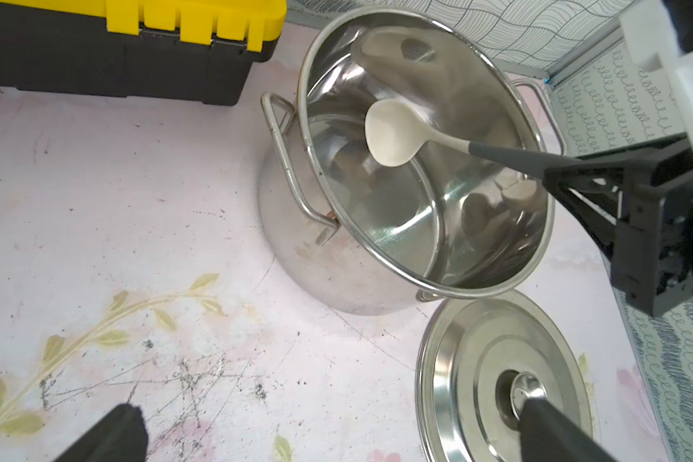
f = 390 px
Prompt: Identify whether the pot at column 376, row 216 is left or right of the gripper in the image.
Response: Confirmed: right.

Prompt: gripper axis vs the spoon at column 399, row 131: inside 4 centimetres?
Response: No.

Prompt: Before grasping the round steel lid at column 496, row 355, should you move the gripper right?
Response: Yes.

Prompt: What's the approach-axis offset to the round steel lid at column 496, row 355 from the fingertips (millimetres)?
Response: I'd say 284 millimetres.

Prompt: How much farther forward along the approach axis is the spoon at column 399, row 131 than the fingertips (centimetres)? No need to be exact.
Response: 40 centimetres ahead.

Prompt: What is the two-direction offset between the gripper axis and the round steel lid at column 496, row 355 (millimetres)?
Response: Go 202 millimetres right and 283 millimetres down.

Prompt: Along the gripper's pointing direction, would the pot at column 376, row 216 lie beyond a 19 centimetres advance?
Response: Yes.

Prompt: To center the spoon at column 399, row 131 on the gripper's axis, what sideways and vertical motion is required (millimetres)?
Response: The gripper should go 83 millimetres right and 56 millimetres down.

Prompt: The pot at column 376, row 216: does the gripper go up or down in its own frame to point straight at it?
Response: For pointing at the pot at column 376, row 216, the required vertical shift in gripper coordinates is down.

